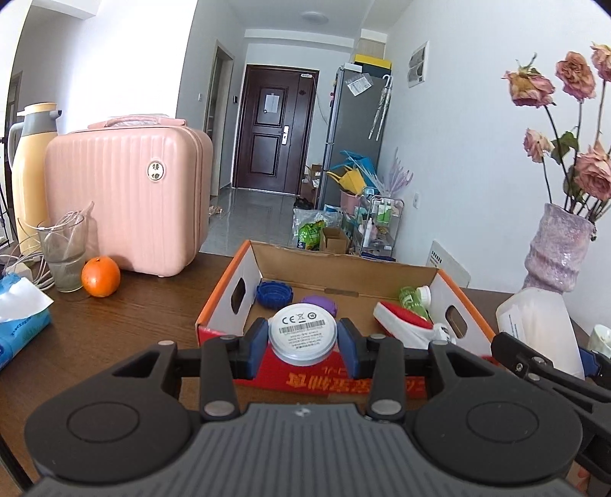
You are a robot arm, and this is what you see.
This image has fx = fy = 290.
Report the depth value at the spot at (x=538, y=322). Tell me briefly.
The camera is separated from the spot at (x=538, y=322) by 13.1 cm.
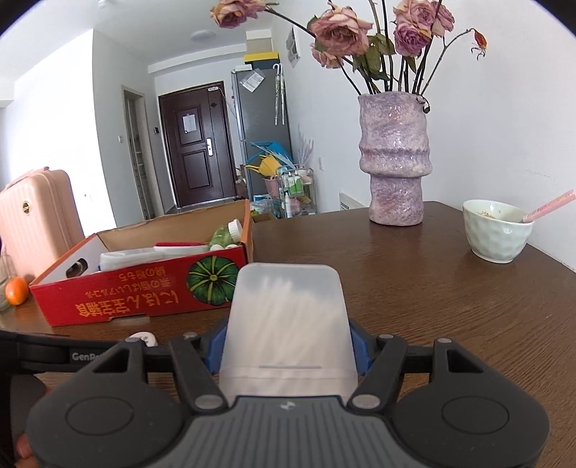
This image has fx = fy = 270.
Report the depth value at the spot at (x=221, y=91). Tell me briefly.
The camera is separated from the spot at (x=221, y=91) by 379.8 cm.
